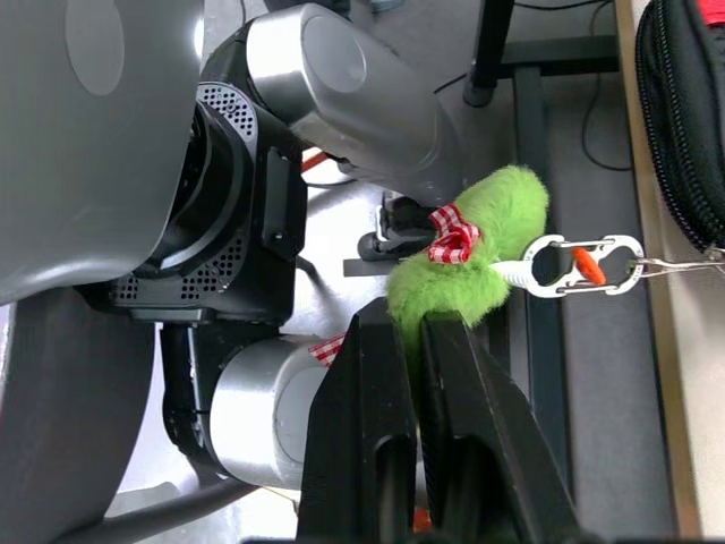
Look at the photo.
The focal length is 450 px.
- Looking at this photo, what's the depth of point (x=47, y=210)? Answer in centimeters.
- It's roughly 10.6 cm from the lens.
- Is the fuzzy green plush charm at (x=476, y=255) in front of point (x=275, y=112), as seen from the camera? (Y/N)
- Y
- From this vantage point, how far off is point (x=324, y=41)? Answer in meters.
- Depth: 0.280 m.
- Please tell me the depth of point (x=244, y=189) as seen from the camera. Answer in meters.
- Approximately 0.205 m.
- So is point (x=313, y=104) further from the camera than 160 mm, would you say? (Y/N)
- Y
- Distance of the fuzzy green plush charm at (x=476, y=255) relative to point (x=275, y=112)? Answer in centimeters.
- 23.4 cm or so.
